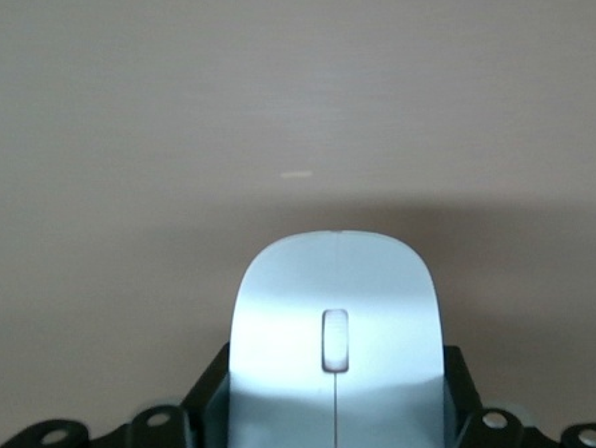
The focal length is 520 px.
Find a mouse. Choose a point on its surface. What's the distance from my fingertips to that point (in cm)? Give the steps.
Where the fingertips would meet: pixel (340, 370), depth ≈ 16.4 cm
Mouse: pixel (337, 336), depth ≈ 14.3 cm
Forward = object depth − fingertip depth = 14.3 − 16.4 = -2.1 cm
Right of the fingertips ≈ 0.1 cm
Down from the fingertips ≈ -1.8 cm
Straight-line distance = √(forward² + right² + down²) = √((-2.1)² + 0.1² + (-1.8)²) = 2.8 cm
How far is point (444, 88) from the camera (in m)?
0.229
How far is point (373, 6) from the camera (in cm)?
22.8
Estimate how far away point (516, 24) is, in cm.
22.8
